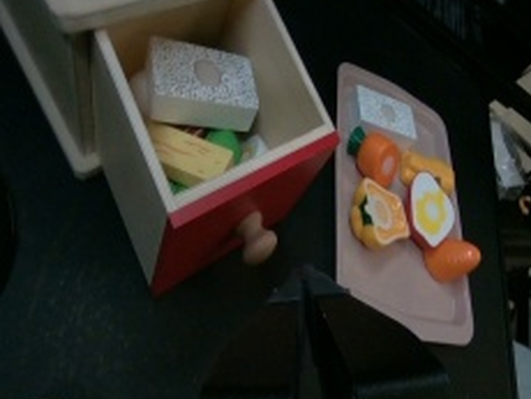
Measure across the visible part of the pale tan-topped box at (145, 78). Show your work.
Actual size: about 15.8 cm
Endpoints: (52, 126), (275, 14)
Size in the image = sqrt((275 - 52)^2 + (126 - 14)^2) = 250 px
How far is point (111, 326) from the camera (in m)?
0.224
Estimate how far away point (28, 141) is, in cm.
23.9
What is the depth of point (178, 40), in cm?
25.3
